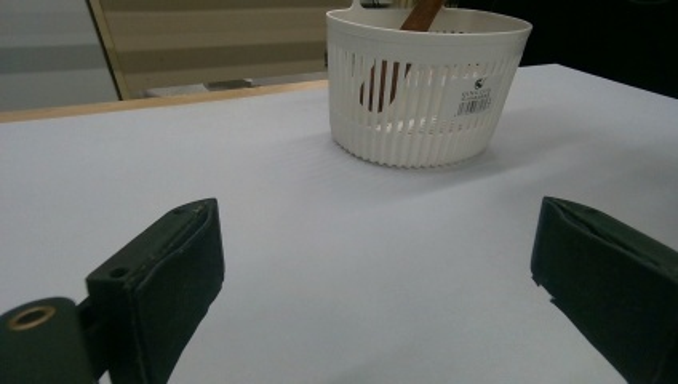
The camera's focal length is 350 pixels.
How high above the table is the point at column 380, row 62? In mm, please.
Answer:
It's 81mm up.
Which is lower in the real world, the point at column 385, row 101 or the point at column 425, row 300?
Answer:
It's the point at column 425, row 300.
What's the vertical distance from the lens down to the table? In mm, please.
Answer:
It's 139mm up.
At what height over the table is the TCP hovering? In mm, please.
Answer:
The drop is 69mm.
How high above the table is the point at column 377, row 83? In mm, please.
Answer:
It's 66mm up.
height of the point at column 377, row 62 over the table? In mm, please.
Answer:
It's 81mm up.
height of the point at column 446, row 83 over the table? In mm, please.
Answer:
Its height is 71mm.
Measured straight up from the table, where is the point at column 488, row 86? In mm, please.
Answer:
Its height is 66mm.
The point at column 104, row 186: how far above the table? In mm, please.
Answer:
It's 0mm up.
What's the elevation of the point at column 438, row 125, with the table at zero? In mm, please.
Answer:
Its height is 39mm.
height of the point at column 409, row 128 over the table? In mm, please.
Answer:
It's 37mm up.
